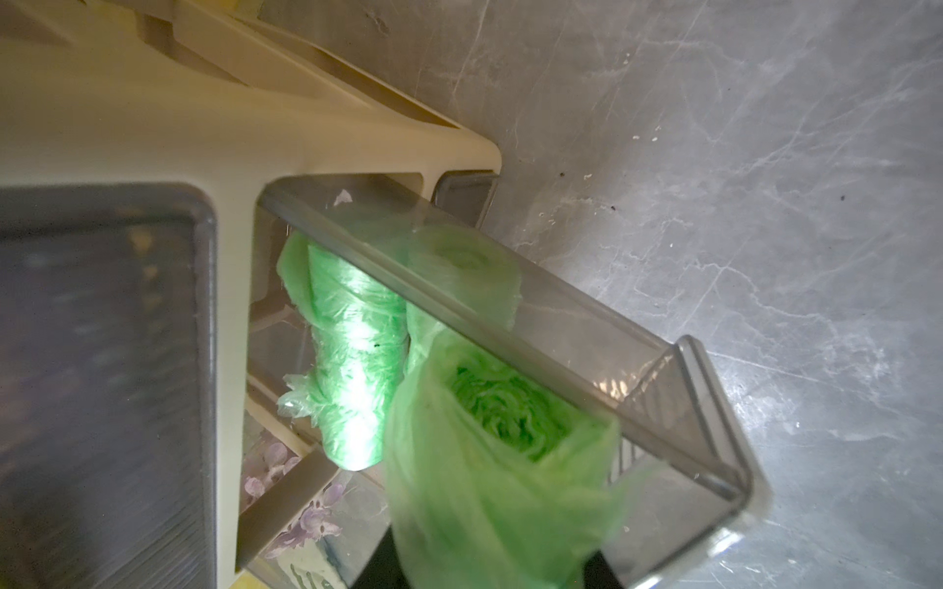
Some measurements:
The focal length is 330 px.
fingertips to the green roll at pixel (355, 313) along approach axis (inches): 1.6
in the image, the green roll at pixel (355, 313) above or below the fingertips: above
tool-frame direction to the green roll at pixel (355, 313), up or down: up
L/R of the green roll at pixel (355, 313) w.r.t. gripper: left
